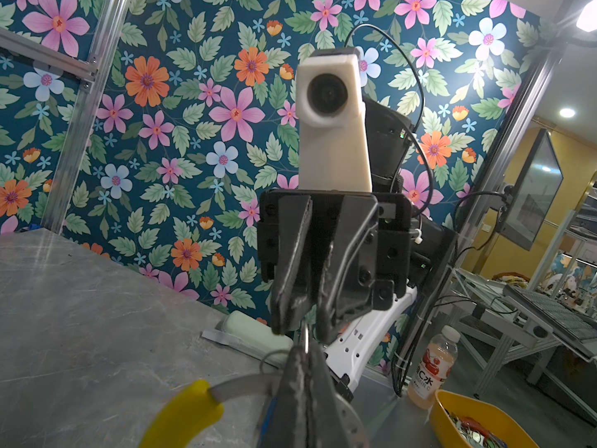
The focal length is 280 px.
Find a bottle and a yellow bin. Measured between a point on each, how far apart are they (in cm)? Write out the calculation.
Bottle: at (438, 360), depth ≈ 67.6 cm
Yellow bin: at (466, 407), depth ≈ 69.4 cm
Offset in the image plane ≈ 14.2 cm
Depth offset = 69.4 − 67.6 = 1.8 cm
Straight-line distance = √(offset in the image plane² + depth offset²) = √(14.2² + 1.8²) = 14.3 cm
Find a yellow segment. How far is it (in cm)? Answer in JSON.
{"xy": [185, 410], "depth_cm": 10.1}
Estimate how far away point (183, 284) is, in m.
0.784
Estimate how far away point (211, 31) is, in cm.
69.4
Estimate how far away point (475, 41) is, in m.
0.659
